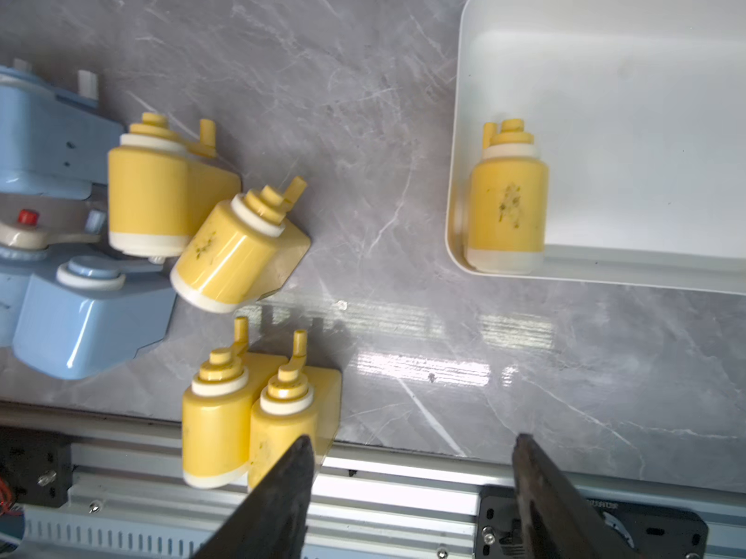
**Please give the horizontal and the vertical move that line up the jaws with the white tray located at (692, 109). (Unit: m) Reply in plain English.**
0.216 metres to the right and 0.085 metres up, roughly.

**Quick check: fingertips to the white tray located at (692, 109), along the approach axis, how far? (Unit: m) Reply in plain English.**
Still 0.212 metres.

